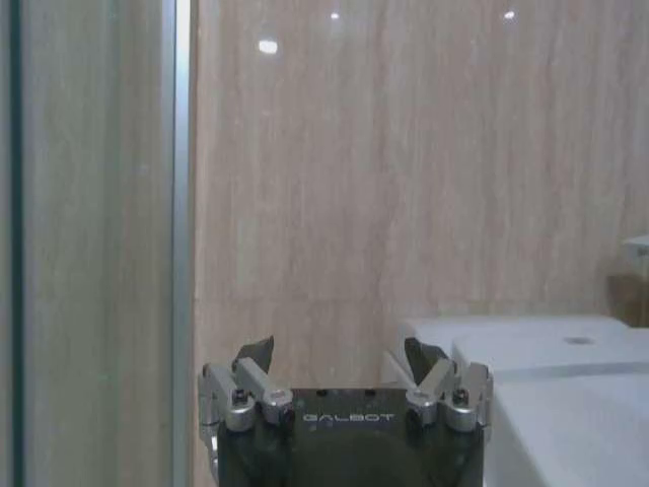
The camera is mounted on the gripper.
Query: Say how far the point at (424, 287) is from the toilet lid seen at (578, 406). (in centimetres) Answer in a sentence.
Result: The actual distance between the point at (424, 287) and the toilet lid seen at (578, 406) is close to 34.3 cm.
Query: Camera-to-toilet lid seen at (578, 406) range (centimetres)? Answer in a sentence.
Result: The toilet lid seen at (578, 406) lies at roughly 37.7 cm from the camera.
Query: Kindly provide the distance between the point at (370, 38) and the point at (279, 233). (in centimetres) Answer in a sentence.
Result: The Euclidean distance from the point at (370, 38) to the point at (279, 233) measures 36.2 cm.
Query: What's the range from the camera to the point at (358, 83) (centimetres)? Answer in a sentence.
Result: The point at (358, 83) has a depth from the camera of 67.4 cm.
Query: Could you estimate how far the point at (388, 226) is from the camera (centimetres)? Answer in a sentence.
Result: The camera is separated from the point at (388, 226) by 68.5 cm.
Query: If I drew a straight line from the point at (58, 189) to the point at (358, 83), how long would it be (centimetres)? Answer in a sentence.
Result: The Euclidean distance from the point at (58, 189) to the point at (358, 83) measures 56.3 cm.
